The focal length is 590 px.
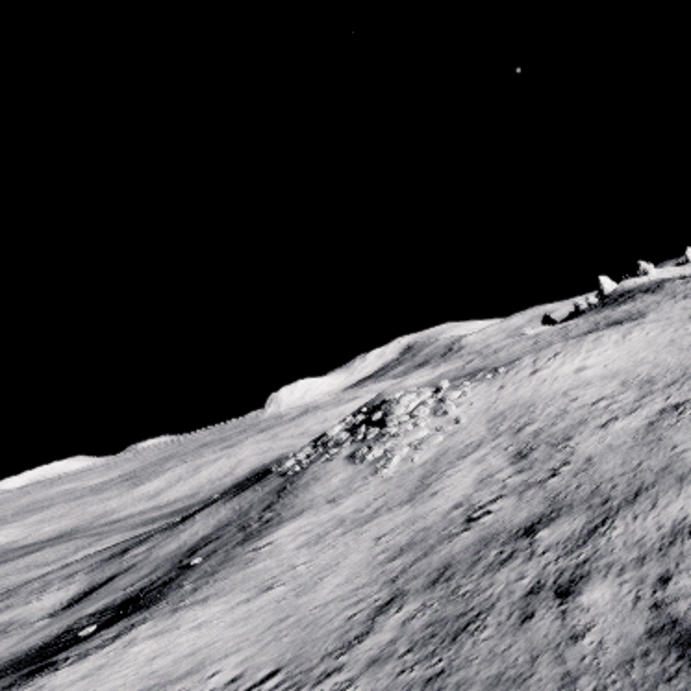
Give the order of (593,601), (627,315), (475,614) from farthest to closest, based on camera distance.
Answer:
1. (627,315)
2. (475,614)
3. (593,601)

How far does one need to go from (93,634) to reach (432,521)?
1521 cm

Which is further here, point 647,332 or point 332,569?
point 647,332

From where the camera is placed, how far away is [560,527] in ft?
58.0

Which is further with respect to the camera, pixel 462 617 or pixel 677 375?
pixel 677 375

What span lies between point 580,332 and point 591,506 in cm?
3164

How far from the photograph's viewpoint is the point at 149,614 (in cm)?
2444

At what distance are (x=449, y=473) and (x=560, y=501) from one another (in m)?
7.54

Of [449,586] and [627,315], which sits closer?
[449,586]

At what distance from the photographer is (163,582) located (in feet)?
97.3

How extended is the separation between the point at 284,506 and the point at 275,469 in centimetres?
1139

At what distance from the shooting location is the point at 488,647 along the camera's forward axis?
535 inches

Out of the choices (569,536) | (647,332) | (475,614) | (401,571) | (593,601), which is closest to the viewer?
(593,601)

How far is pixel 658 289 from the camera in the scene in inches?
2268

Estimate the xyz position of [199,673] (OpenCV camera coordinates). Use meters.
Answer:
(-4.33, 10.06, 18.24)

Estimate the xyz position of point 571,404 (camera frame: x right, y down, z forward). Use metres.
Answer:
(11.25, 3.05, 28.02)

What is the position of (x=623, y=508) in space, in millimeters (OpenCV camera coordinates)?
(8586, 5082, 17126)

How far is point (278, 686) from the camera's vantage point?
15.8 metres

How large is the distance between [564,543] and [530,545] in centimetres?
109

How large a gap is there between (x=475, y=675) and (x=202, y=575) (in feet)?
55.5

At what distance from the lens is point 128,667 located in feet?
66.5

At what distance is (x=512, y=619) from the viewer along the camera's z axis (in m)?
14.2

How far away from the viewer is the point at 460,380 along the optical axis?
38.6m
